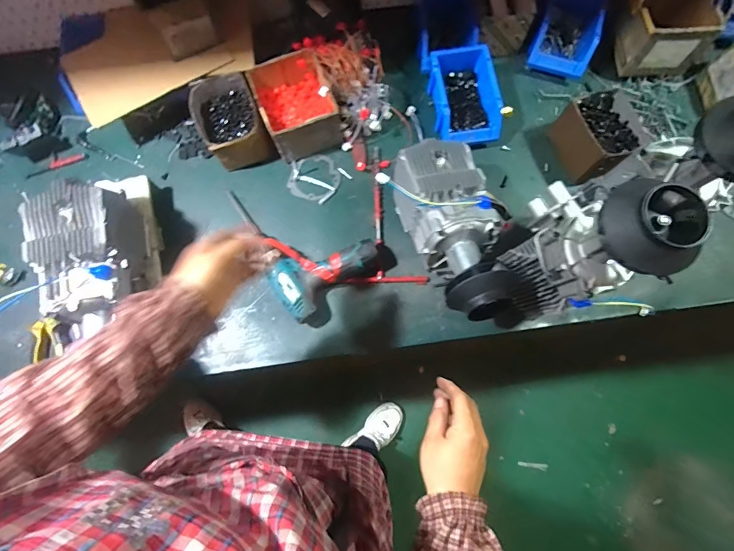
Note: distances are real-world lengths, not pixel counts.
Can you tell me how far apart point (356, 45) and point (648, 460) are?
67.01 inches

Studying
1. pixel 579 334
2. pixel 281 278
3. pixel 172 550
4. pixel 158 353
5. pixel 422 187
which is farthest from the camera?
pixel 579 334

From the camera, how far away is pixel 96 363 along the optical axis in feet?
1.10

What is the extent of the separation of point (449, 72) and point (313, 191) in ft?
1.23

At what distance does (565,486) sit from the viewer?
123.4 cm

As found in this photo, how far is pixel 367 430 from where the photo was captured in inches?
48.61

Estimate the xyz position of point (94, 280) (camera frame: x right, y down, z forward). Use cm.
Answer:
(-39.5, 0.7, 52.0)

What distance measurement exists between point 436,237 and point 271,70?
453 mm

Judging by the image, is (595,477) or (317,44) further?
(595,477)

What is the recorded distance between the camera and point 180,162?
0.74 metres

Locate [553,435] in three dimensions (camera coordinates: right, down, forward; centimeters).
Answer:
(66.0, 56.3, 126.6)

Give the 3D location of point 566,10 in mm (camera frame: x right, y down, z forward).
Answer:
(420, -557, 755)

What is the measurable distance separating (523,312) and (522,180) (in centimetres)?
27.7

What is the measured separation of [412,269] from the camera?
2.245ft

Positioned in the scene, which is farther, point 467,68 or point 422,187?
point 467,68

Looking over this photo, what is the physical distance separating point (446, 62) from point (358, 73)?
0.670 ft

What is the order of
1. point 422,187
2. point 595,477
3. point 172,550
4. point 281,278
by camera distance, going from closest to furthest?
1. point 172,550
2. point 422,187
3. point 281,278
4. point 595,477

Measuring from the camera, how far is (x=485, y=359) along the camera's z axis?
5.282 ft

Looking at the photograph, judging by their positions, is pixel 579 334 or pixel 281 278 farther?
pixel 579 334

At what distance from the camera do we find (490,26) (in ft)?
2.37

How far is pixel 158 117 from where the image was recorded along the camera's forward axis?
75.5cm

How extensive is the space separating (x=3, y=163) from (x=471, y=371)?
1.65 metres

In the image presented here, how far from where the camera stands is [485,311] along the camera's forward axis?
547mm
